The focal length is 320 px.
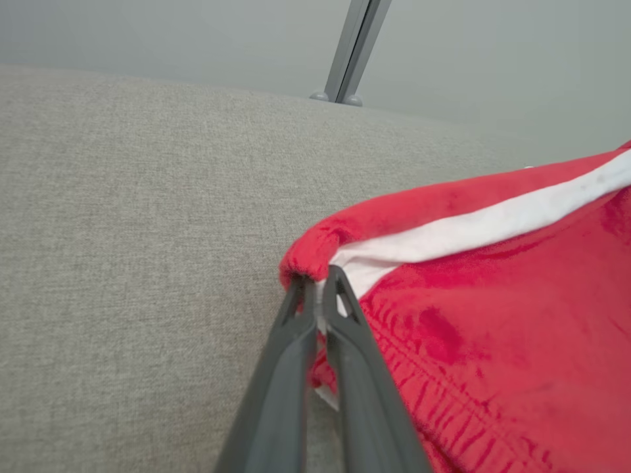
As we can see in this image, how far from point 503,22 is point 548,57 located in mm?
157

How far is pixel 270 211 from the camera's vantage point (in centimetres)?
18.4

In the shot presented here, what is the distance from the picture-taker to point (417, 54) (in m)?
0.61

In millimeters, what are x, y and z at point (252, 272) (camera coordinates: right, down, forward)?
(-30, 18, 154)

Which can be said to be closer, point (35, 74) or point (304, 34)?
point (35, 74)

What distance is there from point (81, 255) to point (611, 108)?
114.0 cm

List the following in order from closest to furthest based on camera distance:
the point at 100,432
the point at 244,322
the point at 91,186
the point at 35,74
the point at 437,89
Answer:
the point at 100,432, the point at 244,322, the point at 91,186, the point at 35,74, the point at 437,89

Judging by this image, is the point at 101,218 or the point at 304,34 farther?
the point at 304,34

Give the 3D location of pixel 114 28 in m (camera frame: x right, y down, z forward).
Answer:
(-0.291, -0.301, 0.474)

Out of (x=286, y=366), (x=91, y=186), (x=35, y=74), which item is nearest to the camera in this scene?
(x=286, y=366)

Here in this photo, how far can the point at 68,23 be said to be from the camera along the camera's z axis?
45.7 cm

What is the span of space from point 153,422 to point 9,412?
0.144 ft

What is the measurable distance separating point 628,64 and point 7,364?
3.658 ft

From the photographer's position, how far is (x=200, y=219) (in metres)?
0.17

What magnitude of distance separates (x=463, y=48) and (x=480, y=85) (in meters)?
0.10

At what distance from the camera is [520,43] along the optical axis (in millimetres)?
627

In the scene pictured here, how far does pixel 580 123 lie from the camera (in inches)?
32.06

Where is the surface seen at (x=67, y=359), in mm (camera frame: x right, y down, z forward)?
(-87, 43, 111)

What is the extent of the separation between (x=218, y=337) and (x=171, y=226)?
0.204 ft

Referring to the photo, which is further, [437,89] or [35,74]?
[437,89]

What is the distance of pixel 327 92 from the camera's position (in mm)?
618

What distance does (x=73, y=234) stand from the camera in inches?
5.63

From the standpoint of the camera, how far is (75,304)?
0.407 feet
